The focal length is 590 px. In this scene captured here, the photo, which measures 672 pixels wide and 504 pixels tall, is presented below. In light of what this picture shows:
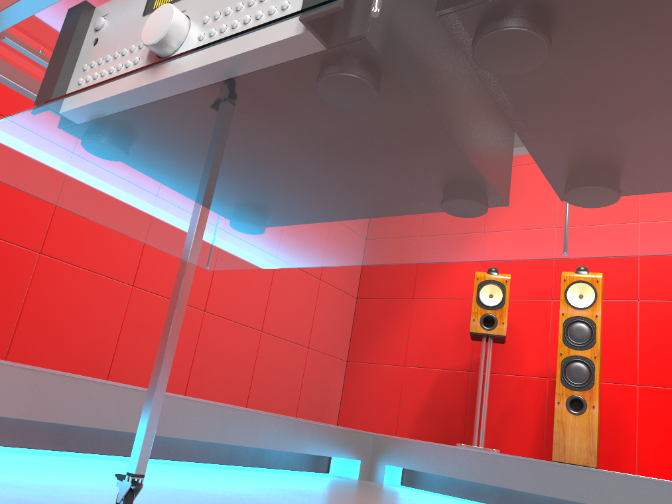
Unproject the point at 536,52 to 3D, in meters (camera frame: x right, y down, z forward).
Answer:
(0.14, -0.14, 0.41)

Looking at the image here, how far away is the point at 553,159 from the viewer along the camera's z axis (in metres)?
0.54

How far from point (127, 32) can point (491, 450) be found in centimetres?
302

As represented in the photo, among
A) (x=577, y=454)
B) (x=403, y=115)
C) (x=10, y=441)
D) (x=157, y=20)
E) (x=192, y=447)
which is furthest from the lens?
(x=577, y=454)

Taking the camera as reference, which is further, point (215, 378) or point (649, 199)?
point (215, 378)

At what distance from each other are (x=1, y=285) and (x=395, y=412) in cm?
266

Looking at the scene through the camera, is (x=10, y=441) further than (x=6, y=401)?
Yes

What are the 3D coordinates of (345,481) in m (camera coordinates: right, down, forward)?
(0.05, 1.14, 2.93)

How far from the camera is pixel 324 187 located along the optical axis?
69 centimetres

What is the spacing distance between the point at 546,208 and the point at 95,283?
101 inches

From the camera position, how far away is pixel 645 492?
249cm

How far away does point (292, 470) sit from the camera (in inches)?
119

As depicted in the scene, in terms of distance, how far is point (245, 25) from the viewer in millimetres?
505

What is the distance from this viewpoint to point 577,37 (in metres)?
0.39

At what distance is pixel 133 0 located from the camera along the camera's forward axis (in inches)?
25.6

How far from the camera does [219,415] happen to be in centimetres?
236

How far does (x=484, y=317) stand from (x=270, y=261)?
8.45 feet

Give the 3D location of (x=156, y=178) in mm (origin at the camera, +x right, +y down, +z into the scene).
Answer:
(-229, -93, 752)

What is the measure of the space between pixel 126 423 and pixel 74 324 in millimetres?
898

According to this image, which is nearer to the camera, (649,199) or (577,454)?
(649,199)

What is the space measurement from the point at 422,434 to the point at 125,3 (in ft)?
12.2

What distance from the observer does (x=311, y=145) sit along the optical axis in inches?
23.4

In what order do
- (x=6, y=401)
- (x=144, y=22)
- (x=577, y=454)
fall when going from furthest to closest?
(x=577, y=454) > (x=6, y=401) > (x=144, y=22)
